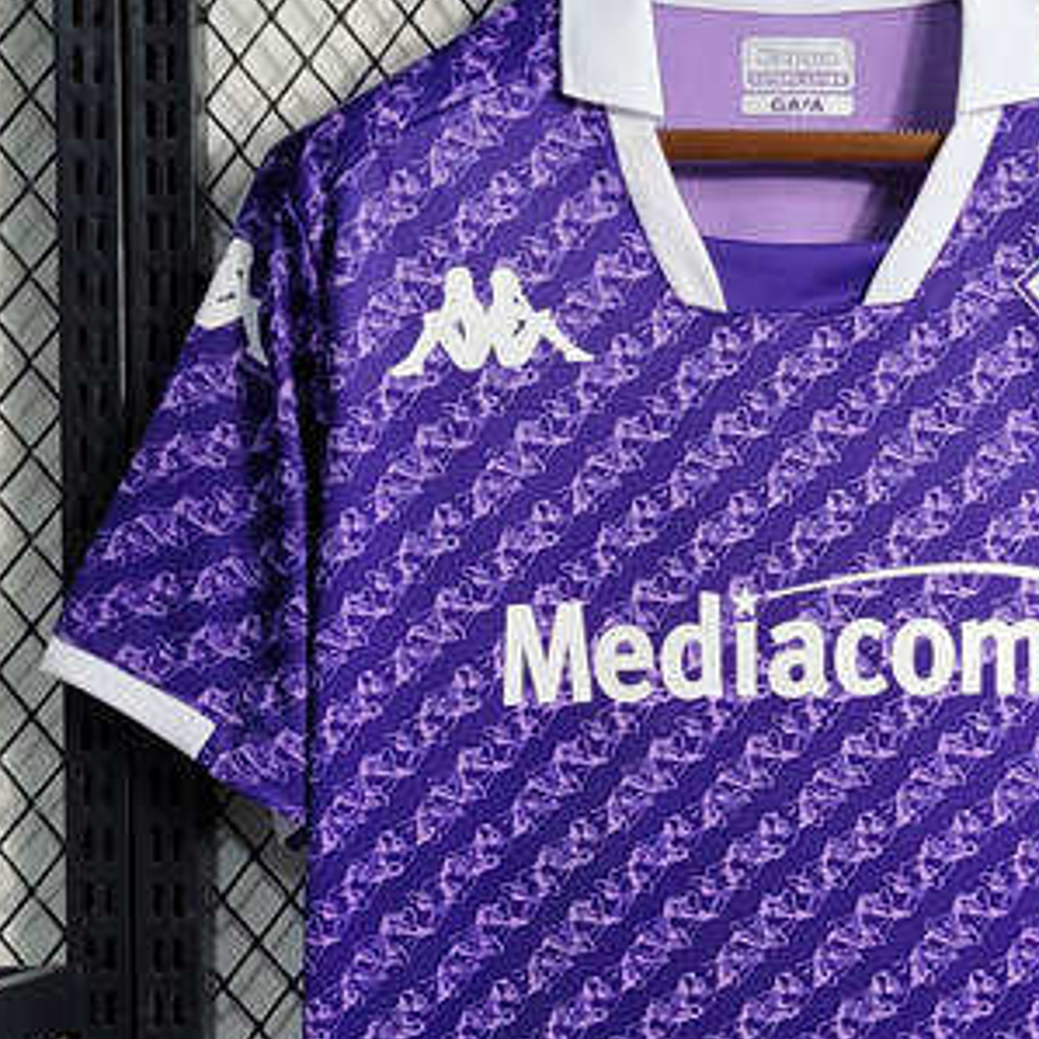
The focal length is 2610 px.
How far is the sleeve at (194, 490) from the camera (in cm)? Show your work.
Edge pixels: (298, 133), (289, 829)
Physical span ≈ 29.5 cm
Apparent span = √((298 - 289)² + (829 - 133)²) = 696 px
Distance from the camera = focal length × physical span / apparent span = 2610 × 29.5 / 696 = 110.6 cm
